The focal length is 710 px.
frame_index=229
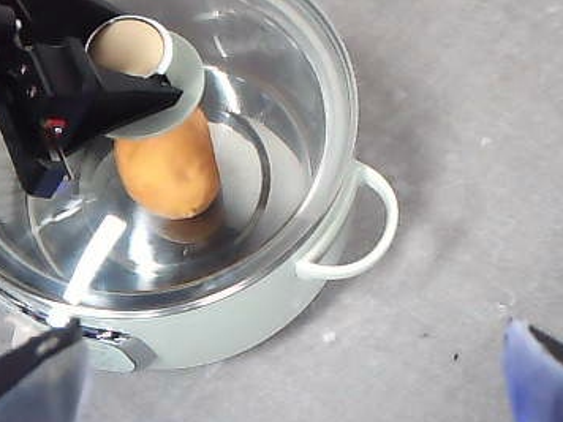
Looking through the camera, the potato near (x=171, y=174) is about 43 centimetres away.
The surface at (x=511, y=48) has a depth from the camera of 57 centimetres.
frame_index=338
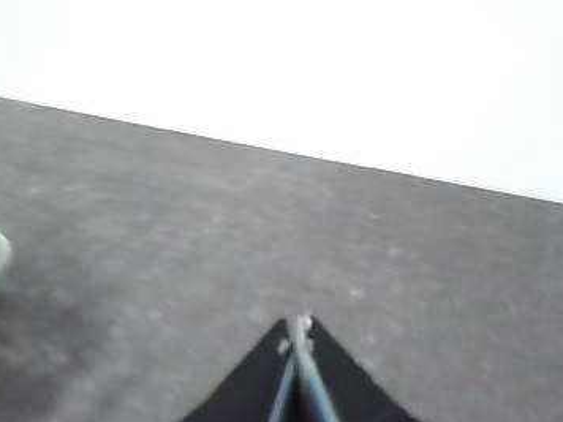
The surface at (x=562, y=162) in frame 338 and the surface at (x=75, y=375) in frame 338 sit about 54 centimetres from each other.
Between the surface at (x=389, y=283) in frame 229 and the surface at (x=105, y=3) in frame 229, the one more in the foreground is the surface at (x=105, y=3) in frame 229.
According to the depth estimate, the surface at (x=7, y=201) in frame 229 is 42 centimetres from the camera.
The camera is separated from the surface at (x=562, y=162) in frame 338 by 75 centimetres.
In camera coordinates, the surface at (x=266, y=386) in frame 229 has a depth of 47 centimetres.
